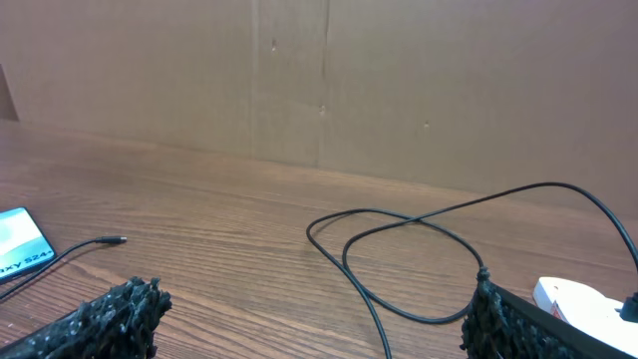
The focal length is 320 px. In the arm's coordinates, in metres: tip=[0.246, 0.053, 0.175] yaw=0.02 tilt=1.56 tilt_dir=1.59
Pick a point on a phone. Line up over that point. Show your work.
Phone: pixel (27, 252)
Spot straight below the gripper: below the image
Gap right in the image ≈ -0.323 m
Gap up in the image ≈ 0.222 m
Image right, in the arm's axes = (cos(yaw), sin(yaw)) = (cos(0.02), sin(0.02)) = (1.000, 0.020)
Image up, in the arm's axes = (-sin(yaw), cos(yaw)) = (-0.020, 1.000)
Move = gap right × image right + gap up × image up = -0.323 × (1.000, 0.020) + 0.222 × (-0.020, 1.000) = (-0.327, 0.216) m
Target = tip + move = (0.246, 0.053) + (-0.327, 0.216) = (-0.081, 0.269) m
Distance to move = √((-0.327)² + 0.216²) = 0.392 m
Already lined up (within 0.02 m)? 0.392 ≥ 0.02, so no
